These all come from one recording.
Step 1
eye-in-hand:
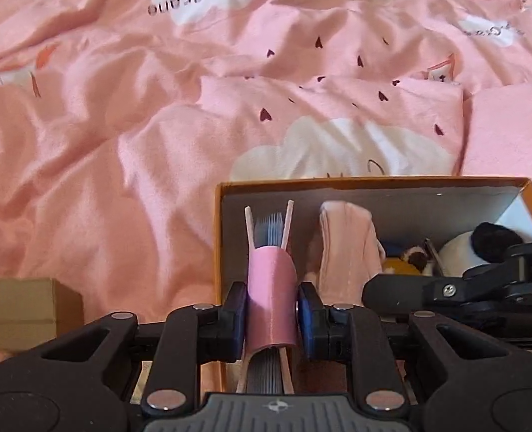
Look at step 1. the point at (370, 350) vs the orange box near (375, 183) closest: The point at (370, 350)
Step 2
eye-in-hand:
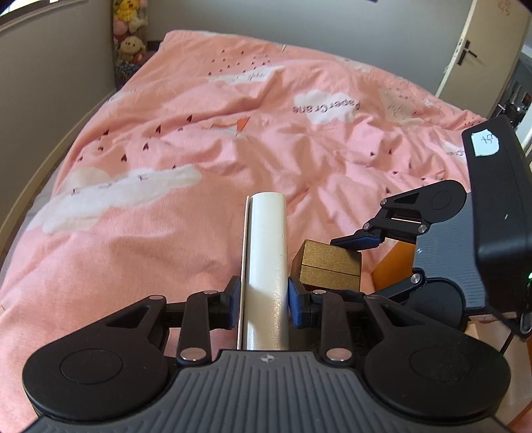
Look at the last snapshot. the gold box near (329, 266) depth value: 21.6 cm
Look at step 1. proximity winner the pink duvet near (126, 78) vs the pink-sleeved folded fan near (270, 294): The pink-sleeved folded fan
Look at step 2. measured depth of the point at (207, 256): 21.4 cm
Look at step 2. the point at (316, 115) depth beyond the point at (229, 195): 24.9 cm
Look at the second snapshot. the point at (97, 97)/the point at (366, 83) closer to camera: The point at (366, 83)
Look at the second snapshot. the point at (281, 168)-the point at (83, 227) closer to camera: The point at (83, 227)
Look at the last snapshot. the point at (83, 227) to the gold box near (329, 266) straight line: 22.4 cm
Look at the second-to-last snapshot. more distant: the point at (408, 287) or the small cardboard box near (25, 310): The small cardboard box near (25, 310)
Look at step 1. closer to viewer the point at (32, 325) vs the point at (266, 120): The point at (32, 325)
